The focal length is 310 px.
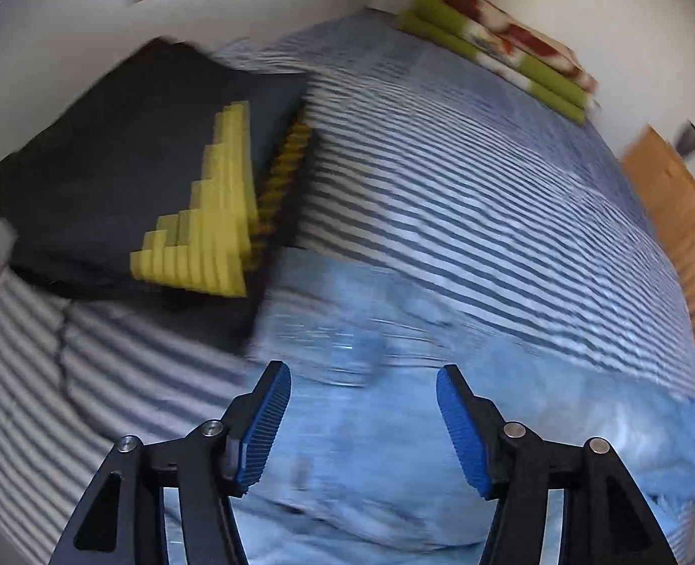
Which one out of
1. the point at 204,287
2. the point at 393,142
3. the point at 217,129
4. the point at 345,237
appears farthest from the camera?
the point at 393,142

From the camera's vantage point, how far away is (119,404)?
179mm

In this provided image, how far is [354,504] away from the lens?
0.158 metres

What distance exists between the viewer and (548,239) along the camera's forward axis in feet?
1.261

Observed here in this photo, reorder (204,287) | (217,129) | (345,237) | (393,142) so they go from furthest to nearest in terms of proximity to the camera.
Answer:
(393,142) → (345,237) → (217,129) → (204,287)

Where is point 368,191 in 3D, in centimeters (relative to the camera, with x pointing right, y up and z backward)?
(2.3, 10.5, -34.1)

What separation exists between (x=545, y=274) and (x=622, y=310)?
0.209 meters

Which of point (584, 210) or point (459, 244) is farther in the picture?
point (584, 210)

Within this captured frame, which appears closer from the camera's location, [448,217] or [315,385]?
[315,385]

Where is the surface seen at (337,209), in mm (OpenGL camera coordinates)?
(-11, 76, -317)

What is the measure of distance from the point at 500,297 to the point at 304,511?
0.921 feet

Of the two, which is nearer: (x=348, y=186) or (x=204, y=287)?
(x=204, y=287)

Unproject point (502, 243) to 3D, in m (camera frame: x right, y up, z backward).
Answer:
(0.196, 0.050, -0.352)

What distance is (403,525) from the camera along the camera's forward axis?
15.2 cm

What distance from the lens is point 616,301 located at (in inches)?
14.38

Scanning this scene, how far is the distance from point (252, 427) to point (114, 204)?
16.2cm

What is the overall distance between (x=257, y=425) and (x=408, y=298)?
20.6cm

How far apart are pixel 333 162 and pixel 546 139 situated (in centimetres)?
62.4

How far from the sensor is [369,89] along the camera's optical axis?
0.488 m

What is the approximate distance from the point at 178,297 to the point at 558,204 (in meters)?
0.574

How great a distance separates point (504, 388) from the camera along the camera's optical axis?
241 mm

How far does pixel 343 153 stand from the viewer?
368 mm

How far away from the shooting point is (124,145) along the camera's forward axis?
16.6 cm
